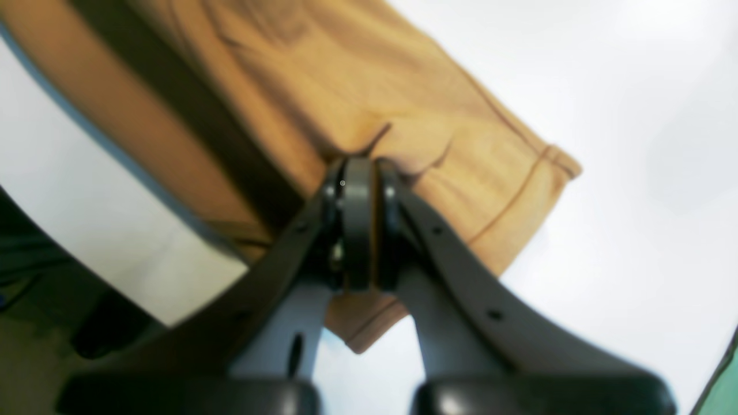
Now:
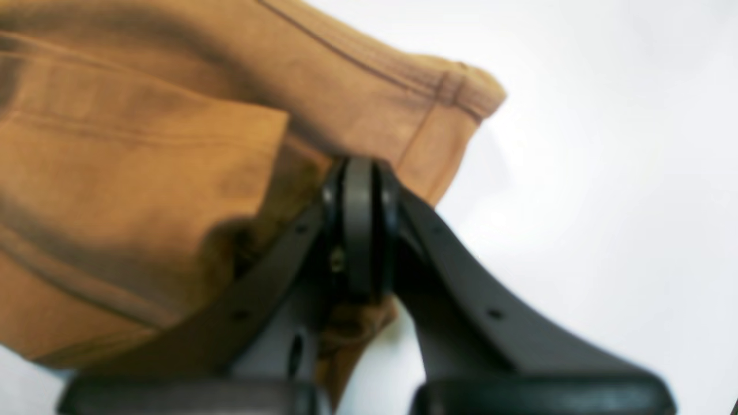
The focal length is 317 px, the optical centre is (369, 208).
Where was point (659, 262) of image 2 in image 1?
[592, 331]
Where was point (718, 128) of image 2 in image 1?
[657, 260]
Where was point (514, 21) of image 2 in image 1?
[556, 140]
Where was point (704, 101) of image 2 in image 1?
[653, 239]
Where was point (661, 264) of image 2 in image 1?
[592, 333]
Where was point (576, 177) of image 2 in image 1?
[559, 253]
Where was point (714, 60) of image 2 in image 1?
[668, 216]
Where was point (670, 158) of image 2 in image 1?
[620, 266]
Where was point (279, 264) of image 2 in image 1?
on the gripper
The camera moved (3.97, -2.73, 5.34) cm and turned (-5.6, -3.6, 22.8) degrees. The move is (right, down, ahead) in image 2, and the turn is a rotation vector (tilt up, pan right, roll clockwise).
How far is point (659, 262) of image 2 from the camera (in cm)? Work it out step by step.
Same point in image 1: (592, 331)
Lens distortion: small
Corrected for the turn = (592, 331) rotated by (5.6, 3.6, -22.8) degrees = (644, 201)
Disparity in y = 201 - 262 = -61 px
Pixels from centre = 201 - 208 = -7 px
Depth = (focal length * move down - pixels from centre * move ahead) / disparity = (317 * (-2.73) - (-7) * 5.34) / (-61) = (-865.41 - (-37.38)) / (-61) = -828.03 / (-61) = 13.6 cm
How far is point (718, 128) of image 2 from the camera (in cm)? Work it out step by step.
Same point in image 1: (657, 260)
Lens distortion: too large to triangulate
Depth ~ 14.2 cm
